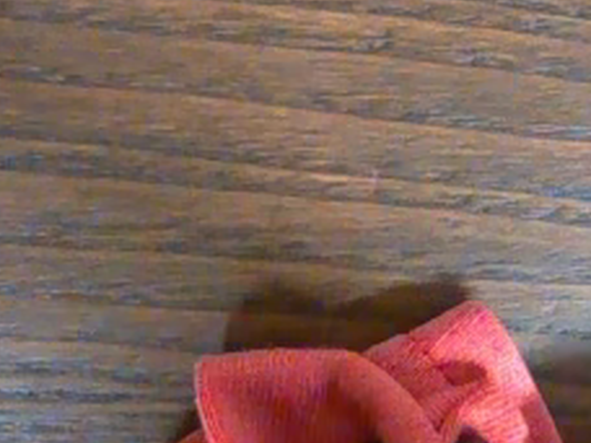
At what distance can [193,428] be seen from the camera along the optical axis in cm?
10.7

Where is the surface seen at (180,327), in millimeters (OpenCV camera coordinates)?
(-13, 13, 105)

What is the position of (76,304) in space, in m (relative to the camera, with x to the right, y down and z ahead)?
(-0.025, 0.010, 0.105)

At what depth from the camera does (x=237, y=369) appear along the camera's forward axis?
0.099 meters

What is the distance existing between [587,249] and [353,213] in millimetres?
30

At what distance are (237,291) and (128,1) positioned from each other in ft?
0.118

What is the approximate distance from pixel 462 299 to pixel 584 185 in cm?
2.1

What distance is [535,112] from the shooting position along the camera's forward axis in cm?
10.0

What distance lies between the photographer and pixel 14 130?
0.101 m

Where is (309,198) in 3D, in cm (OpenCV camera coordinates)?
(0.2, -0.3, 10.2)

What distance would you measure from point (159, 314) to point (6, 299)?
0.017m

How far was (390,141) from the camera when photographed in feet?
0.331

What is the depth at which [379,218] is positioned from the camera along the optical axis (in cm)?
10.2

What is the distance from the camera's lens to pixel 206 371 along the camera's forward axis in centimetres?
10.0

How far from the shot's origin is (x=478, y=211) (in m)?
0.102

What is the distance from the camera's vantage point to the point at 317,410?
0.096 m

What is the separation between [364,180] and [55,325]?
0.040 meters
